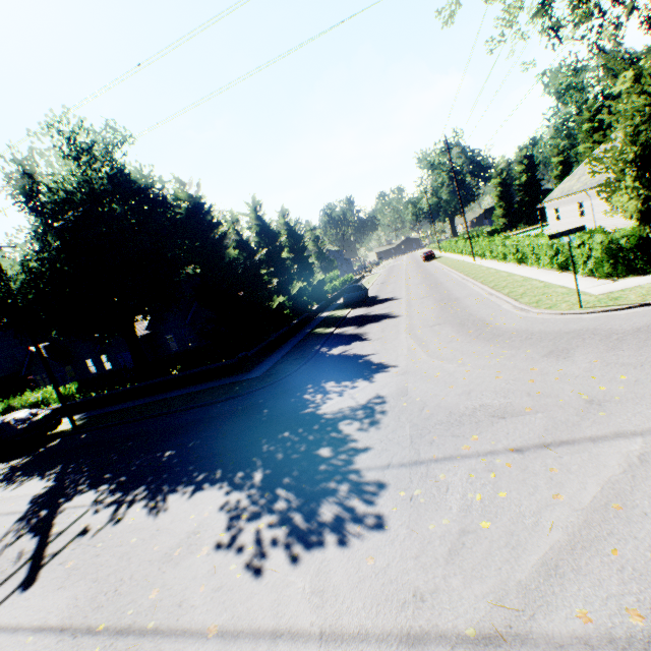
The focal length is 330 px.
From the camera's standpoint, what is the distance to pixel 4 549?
716cm

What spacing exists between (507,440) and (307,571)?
12.2 feet

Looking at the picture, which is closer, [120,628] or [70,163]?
[120,628]

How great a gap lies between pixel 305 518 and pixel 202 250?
595 inches

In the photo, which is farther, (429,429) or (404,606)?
(429,429)

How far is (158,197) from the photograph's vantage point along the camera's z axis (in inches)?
777

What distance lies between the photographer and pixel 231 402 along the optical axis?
1238 cm

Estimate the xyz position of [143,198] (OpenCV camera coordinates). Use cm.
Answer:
(-1048, -731, 1878)

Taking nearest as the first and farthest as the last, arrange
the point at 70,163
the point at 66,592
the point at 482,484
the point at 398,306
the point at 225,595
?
the point at 225,595 < the point at 482,484 < the point at 66,592 < the point at 70,163 < the point at 398,306

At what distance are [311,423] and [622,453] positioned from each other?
5991 millimetres

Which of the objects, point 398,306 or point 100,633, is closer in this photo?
point 100,633

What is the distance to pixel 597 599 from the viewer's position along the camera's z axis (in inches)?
118

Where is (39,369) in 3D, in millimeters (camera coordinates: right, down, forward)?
(-28232, 4363, 32094)

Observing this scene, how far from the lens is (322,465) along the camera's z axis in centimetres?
646

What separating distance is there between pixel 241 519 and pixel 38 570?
162 inches

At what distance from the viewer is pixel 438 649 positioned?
3010 millimetres

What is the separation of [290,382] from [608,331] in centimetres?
968

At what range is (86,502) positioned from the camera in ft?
26.5

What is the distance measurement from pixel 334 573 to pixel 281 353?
14.1 meters

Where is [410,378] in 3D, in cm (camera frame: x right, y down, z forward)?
(241, 152, 924)

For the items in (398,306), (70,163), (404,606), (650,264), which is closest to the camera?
(404,606)

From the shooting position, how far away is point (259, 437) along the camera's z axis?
8539 mm

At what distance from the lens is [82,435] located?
14.5m
